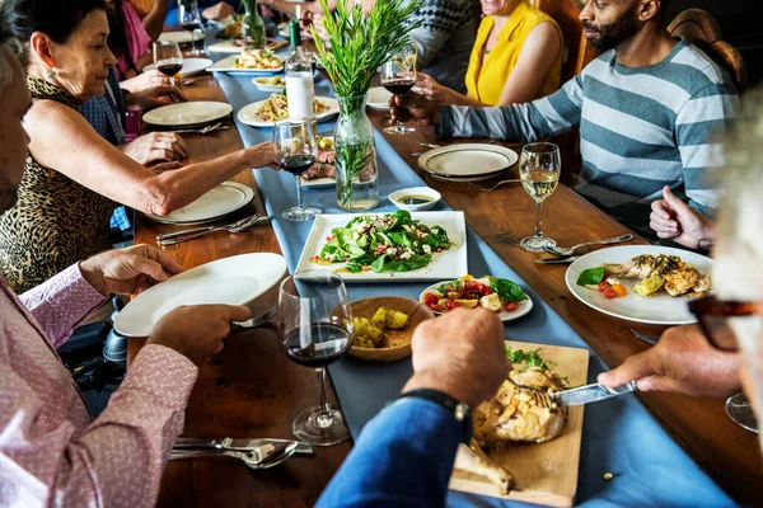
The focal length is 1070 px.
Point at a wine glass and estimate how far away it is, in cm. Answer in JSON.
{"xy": [316, 344], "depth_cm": 126.8}
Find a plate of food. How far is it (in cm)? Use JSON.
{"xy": [388, 245], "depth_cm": 171.9}
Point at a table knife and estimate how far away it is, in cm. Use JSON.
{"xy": [237, 443], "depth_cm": 130.1}
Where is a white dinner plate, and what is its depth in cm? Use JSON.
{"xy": [202, 290], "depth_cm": 162.0}
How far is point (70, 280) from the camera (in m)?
1.678
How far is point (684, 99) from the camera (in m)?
2.045
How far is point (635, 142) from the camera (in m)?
2.182
